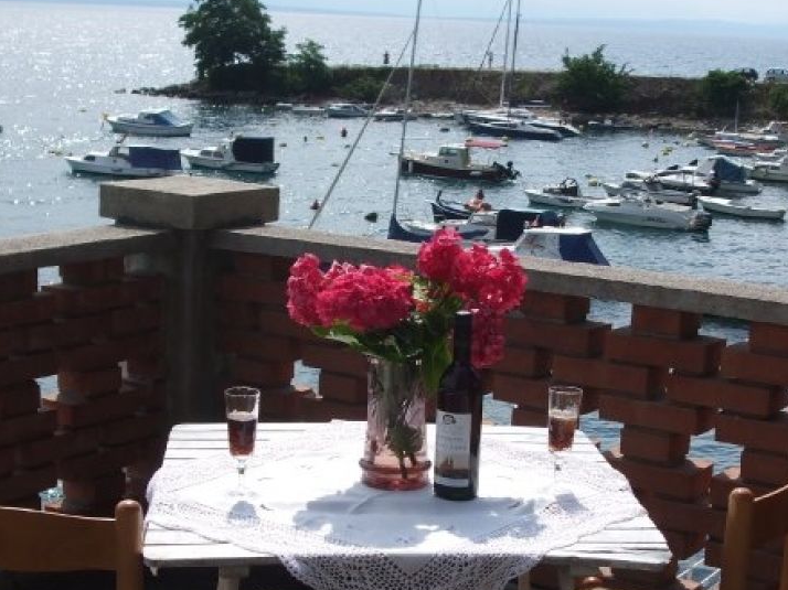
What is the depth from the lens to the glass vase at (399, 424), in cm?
363.1
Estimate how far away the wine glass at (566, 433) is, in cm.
383.8
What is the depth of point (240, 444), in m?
3.69
